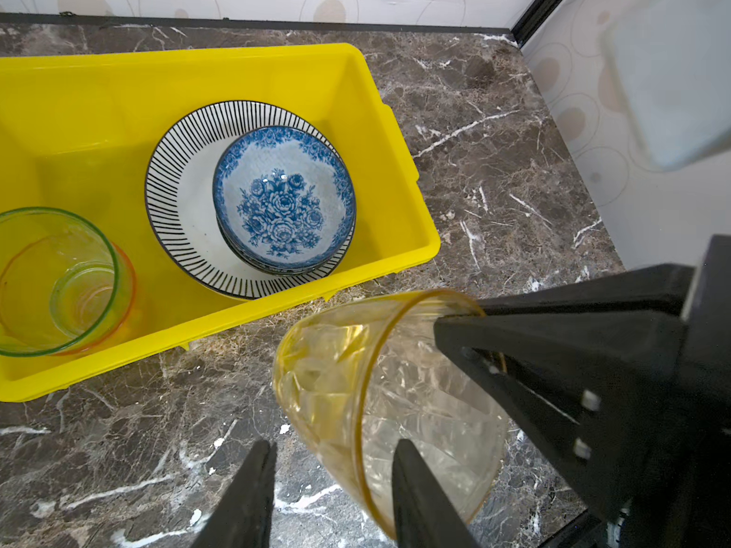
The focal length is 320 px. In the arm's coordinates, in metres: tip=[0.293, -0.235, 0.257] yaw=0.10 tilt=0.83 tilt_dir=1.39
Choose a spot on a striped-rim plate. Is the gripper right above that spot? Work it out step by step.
Striped-rim plate: at (187, 195)
Spot straight below the gripper: (318, 457)
Gap right in the picture ≈ -0.086 m
Gap up in the picture ≈ 0.196 m
Picture right, in the arm's axes = (cos(yaw), sin(yaw)) = (cos(0.10), sin(0.10)) = (0.995, 0.100)
Picture up, in the arm's axes = (-sin(yaw), cos(yaw)) = (-0.100, 0.995)
Move = gap right × picture right + gap up × picture up = -0.086 × (0.995, 0.100) + 0.196 × (-0.100, 0.995) = (-0.105, 0.186) m
Target = tip + move = (0.293, -0.235) + (-0.105, 0.186) = (0.188, -0.049) m
Distance to move = √((-0.105)² + 0.186²) = 0.214 m
Lined up (within 0.02 m)? 0.214 ≥ 0.02, so no
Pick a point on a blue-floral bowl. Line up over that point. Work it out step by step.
Blue-floral bowl: at (282, 195)
Spot straight below the gripper: (318, 457)
Gap right in the picture ≈ 0.004 m
Gap up in the picture ≈ 0.188 m
Picture right, in the arm's axes = (cos(yaw), sin(yaw)) = (cos(0.10), sin(0.10)) = (0.995, 0.100)
Picture up, in the arm's axes = (-sin(yaw), cos(yaw)) = (-0.100, 0.995)
Move = gap right × picture right + gap up × picture up = 0.004 × (0.995, 0.100) + 0.188 × (-0.100, 0.995) = (-0.015, 0.187) m
Target = tip + move = (0.293, -0.235) + (-0.015, 0.187) = (0.278, -0.048) m
Distance to move = √((-0.015)² + 0.187²) = 0.188 m
Lined up before the move (within 0.02 m)? 0.188 ≥ 0.02, so no
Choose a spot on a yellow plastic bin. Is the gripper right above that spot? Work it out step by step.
Yellow plastic bin: at (153, 59)
Spot straight below the gripper: (318, 457)
Gap right in the picture ≈ -0.118 m
Gap up in the picture ≈ 0.285 m
Picture right, in the arm's axes = (cos(yaw), sin(yaw)) = (cos(0.10), sin(0.10)) = (0.995, 0.100)
Picture up, in the arm's axes = (-sin(yaw), cos(yaw)) = (-0.100, 0.995)
Move = gap right × picture right + gap up × picture up = -0.118 × (0.995, 0.100) + 0.285 × (-0.100, 0.995) = (-0.146, 0.272) m
Target = tip + move = (0.293, -0.235) + (-0.146, 0.272) = (0.147, 0.037) m
Distance to move = √((-0.146)² + 0.272²) = 0.309 m
Lined up (within 0.02 m)? 0.309 ≥ 0.02, so no
